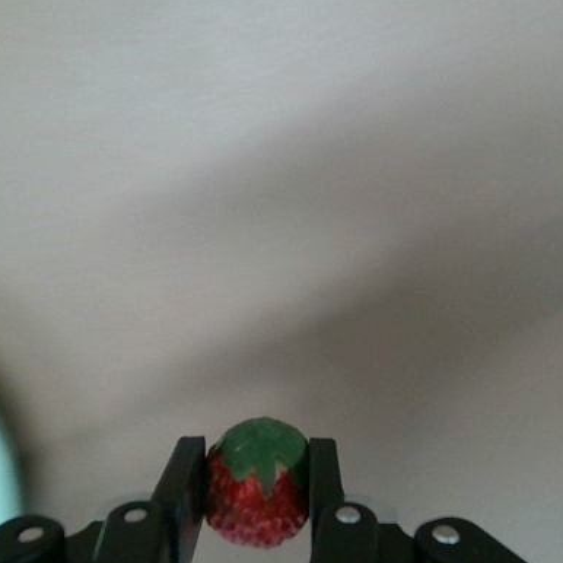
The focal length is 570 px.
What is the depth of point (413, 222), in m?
0.229
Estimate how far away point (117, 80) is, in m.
0.221
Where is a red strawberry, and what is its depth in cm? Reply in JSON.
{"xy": [258, 463], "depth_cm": 13.7}
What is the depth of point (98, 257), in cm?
23.9
